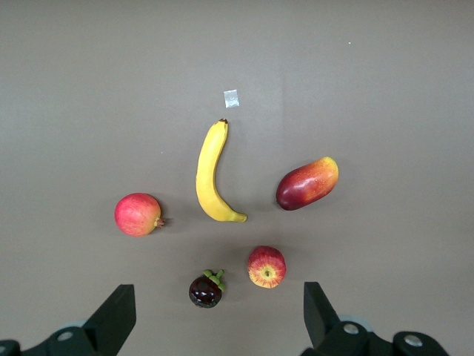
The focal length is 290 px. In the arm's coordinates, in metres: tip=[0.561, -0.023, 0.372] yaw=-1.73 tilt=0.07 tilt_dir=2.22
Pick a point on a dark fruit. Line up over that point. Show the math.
Dark fruit: pixel (206, 288)
Going straight down, the gripper lands at: (243, 186)
Gap right in the picture ≈ -0.069 m
Gap up in the picture ≈ -0.177 m
Picture right, in the arm's axes = (cos(yaw), sin(yaw)) = (cos(-1.73), sin(-1.73)) = (-0.159, -0.987)
Picture up, in the arm's axes = (-sin(yaw), cos(yaw)) = (0.987, -0.159)
Move = gap right × picture right + gap up × picture up = -0.069 × (-0.159, -0.987) + (-0.177) × (0.987, -0.159) = (-0.164, 0.096) m
New position = tip + move = (0.561, -0.023) + (-0.164, 0.096) = (0.397, 0.073) m
Distance to move = √((-0.164)² + 0.096²) = 0.190 m
Already lined up (within 0.02 m)? 0.190 ≥ 0.02, so no
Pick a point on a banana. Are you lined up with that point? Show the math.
Banana: pixel (215, 207)
Going straight down, the gripper lands at: (243, 186)
Gap right in the picture ≈ -0.051 m
Gap up in the picture ≈ -0.031 m
Picture right, in the arm's axes = (cos(yaw), sin(yaw)) = (cos(-1.73), sin(-1.73)) = (-0.159, -0.987)
Picture up, in the arm's axes = (-sin(yaw), cos(yaw)) = (0.987, -0.159)
Move = gap right × picture right + gap up × picture up = -0.051 × (-0.159, -0.987) + (-0.031) × (0.987, -0.159) = (-0.022, 0.055) m
New position = tip + move = (0.561, -0.023) + (-0.022, 0.055) = (0.539, 0.032) m
Distance to move = √((-0.022)² + 0.055²) = 0.059 m
Lined up (within 0.02 m)? 0.059 ≥ 0.02, so no
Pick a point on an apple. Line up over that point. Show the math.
Apple: pixel (265, 266)
Going straight down, the gripper lands at: (243, 186)
Gap right in the picture ≈ 0.037 m
Gap up in the picture ≈ -0.132 m
Picture right, in the arm's axes = (cos(yaw), sin(yaw)) = (cos(-1.73), sin(-1.73)) = (-0.159, -0.987)
Picture up, in the arm's axes = (-sin(yaw), cos(yaw)) = (0.987, -0.159)
Move = gap right × picture right + gap up × picture up = 0.037 × (-0.159, -0.987) + (-0.132) × (0.987, -0.159) = (-0.136, -0.016) m
New position = tip + move = (0.561, -0.023) + (-0.136, -0.016) = (0.425, -0.039) m
Distance to move = √((-0.136)² + (-0.016)²) = 0.137 m
Already lined up (within 0.02 m)? 0.137 ≥ 0.02, so no
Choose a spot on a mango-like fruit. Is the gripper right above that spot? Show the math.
Mango-like fruit: pixel (308, 183)
Going straight down, the gripper lands at: (243, 186)
Gap right in the picture ≈ 0.109 m
Gap up in the picture ≈ 0.013 m
Picture right, in the arm's axes = (cos(yaw), sin(yaw)) = (cos(-1.73), sin(-1.73)) = (-0.159, -0.987)
Picture up, in the arm's axes = (-sin(yaw), cos(yaw)) = (0.987, -0.159)
Move = gap right × picture right + gap up × picture up = 0.109 × (-0.159, -0.987) + 0.013 × (0.987, -0.159) = (-0.005, -0.110) m
New position = tip + move = (0.561, -0.023) + (-0.005, -0.110) = (0.556, -0.133) m
Distance to move = √((-0.005)² + (-0.110)²) = 0.110 m
Lined up (within 0.02 m)? 0.110 ≥ 0.02, so no
